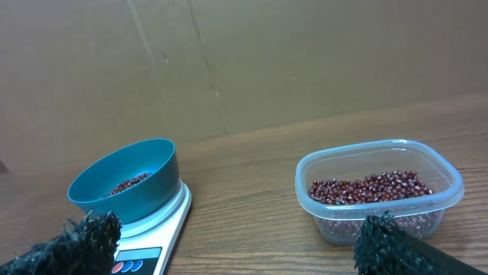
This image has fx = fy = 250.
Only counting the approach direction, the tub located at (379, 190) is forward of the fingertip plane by 19.1 centimeters.
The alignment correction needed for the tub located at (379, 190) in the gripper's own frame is 17.7 centimeters right and 12.5 centimeters down.
